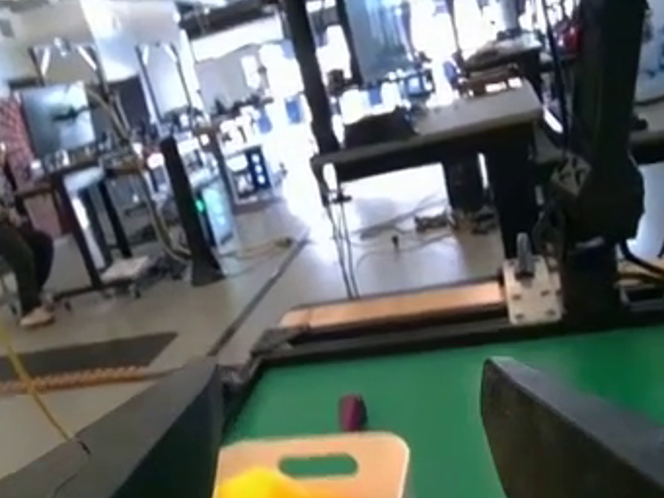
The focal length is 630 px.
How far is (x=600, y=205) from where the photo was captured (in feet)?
1.908

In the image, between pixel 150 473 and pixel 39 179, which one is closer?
pixel 150 473

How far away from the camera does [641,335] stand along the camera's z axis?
23.73 inches

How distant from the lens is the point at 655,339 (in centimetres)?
59.0

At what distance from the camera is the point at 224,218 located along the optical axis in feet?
15.132

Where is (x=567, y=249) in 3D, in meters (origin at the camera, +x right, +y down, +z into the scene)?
(0.227, 0.002, 0.622)

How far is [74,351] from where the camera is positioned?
337.2cm

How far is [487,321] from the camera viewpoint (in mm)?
679

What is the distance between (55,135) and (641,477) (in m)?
4.116

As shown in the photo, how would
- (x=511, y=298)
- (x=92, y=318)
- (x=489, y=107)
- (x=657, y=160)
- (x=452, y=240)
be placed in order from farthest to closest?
1. (x=92, y=318)
2. (x=452, y=240)
3. (x=489, y=107)
4. (x=657, y=160)
5. (x=511, y=298)

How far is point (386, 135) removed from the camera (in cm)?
126.6

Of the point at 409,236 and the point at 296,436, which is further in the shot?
the point at 409,236

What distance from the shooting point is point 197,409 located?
0.086 meters

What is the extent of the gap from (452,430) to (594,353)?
0.166 meters

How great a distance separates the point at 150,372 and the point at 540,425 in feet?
9.670

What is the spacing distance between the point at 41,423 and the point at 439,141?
7.427 ft

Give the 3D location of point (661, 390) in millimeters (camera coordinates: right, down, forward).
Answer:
(264, 114, 513)

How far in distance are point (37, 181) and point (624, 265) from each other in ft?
12.141

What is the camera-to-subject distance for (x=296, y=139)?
16.477 feet

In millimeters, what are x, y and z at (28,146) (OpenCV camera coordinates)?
(-1801, -604, 3679)

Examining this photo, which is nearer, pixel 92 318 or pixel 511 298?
pixel 511 298

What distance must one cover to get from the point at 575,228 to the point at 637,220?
2.19 inches

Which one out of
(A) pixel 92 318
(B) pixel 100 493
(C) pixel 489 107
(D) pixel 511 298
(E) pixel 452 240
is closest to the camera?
(B) pixel 100 493
